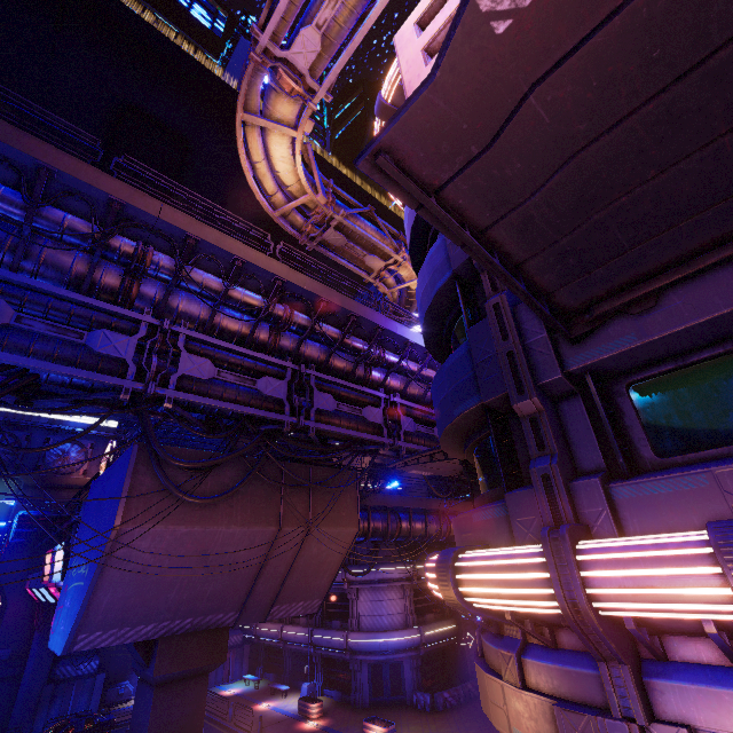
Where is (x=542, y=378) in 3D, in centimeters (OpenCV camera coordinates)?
(275, 19, 572)

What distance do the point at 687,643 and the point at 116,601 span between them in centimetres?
1525

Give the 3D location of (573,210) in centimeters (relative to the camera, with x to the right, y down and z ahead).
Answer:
(230, -174, 407)

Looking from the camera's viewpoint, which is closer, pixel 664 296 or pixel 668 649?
pixel 668 649

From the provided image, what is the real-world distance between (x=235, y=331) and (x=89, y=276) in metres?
4.46

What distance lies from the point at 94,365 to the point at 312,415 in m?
6.91

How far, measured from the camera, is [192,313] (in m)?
12.5

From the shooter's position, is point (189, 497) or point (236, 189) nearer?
point (189, 497)

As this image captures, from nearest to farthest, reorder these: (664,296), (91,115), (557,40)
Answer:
(557,40)
(664,296)
(91,115)

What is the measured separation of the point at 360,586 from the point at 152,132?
6476 centimetres

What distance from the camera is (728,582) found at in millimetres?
3182

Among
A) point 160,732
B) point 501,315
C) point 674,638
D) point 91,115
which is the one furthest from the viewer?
point 91,115

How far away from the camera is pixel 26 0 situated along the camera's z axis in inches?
1665

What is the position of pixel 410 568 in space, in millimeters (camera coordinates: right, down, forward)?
(3692, 16926, 30688)

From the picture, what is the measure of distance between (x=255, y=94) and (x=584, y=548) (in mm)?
15958

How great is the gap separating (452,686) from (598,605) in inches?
1405

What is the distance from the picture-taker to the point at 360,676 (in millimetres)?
28062

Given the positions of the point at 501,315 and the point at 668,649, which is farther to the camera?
the point at 501,315

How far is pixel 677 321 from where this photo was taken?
4.75 m

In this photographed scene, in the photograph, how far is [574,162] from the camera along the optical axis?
3570 mm

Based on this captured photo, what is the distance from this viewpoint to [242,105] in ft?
42.0

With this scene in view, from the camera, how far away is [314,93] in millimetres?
13281

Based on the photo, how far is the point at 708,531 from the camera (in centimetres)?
342
